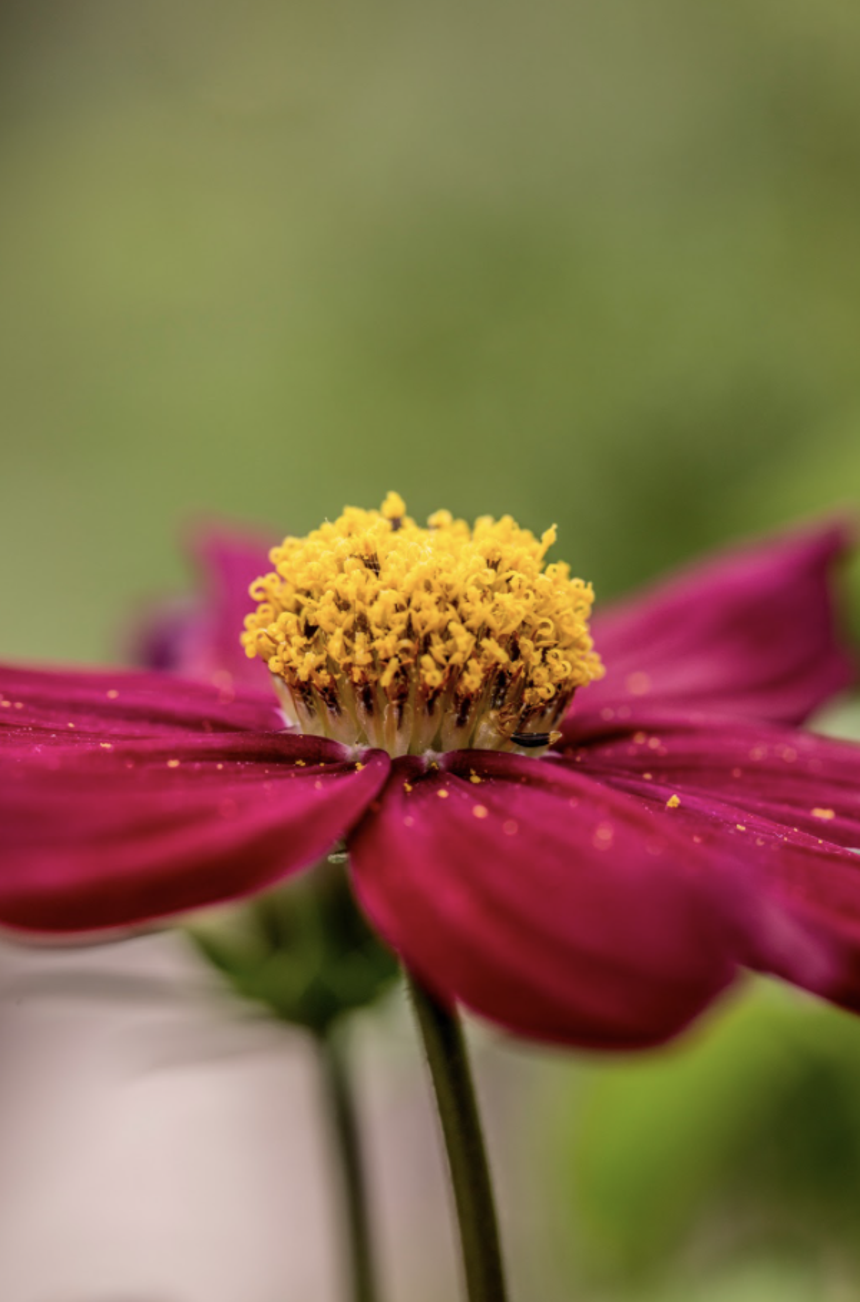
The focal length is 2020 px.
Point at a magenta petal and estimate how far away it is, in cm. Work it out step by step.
Pixel: (543, 902)
Edges: (363, 822), (727, 982)
Apparent size = √((727 - 363)² + (982 - 822)²) = 398 px
Real size ≈ 1.5 cm
Distance = focal length × real size / apparent size = 2020 × 1.5 / 398 = 7.6 cm
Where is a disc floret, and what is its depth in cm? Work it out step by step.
Pixel: (423, 631)
Edges: (248, 617), (592, 648)
Apparent size = √((592 - 248)² + (648 - 617)²) = 345 px
Real size ≈ 1.6 cm
Distance = focal length × real size / apparent size = 2020 × 1.6 / 345 = 9.4 cm
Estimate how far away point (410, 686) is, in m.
0.091
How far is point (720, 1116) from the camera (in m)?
0.137
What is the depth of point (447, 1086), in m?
0.080
